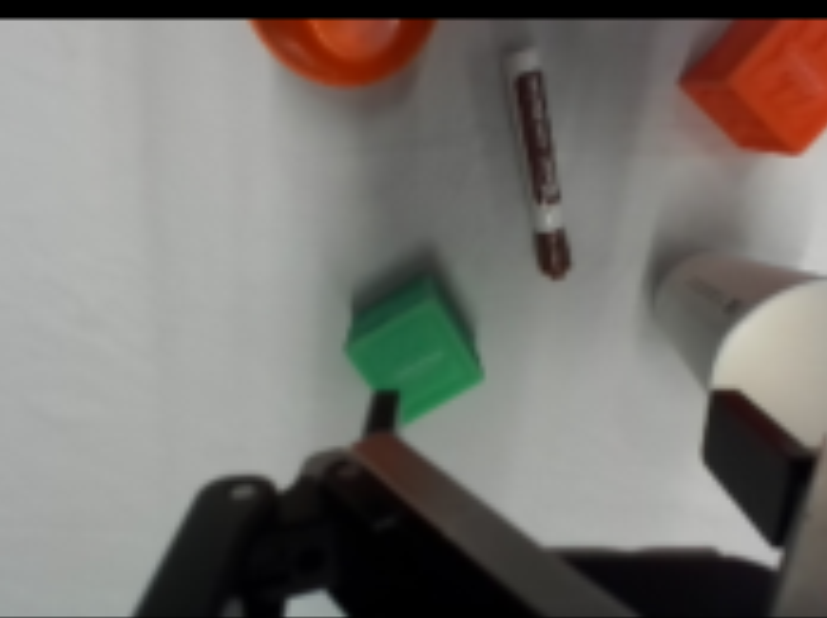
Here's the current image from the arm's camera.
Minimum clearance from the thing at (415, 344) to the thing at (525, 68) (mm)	52
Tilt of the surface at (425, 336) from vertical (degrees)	87
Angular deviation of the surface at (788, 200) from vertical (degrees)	90
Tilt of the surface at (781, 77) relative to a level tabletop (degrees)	3
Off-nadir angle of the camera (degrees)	17
